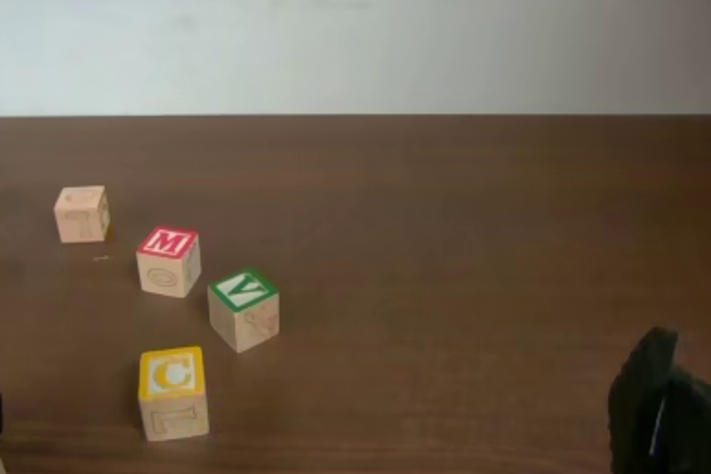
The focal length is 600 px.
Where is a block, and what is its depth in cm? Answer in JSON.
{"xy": [171, 252], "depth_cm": 36.8}
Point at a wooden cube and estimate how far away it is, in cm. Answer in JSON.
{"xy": [175, 414], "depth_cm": 28.1}
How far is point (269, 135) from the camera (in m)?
0.59
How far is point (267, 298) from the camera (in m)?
0.33
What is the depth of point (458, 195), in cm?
48.6
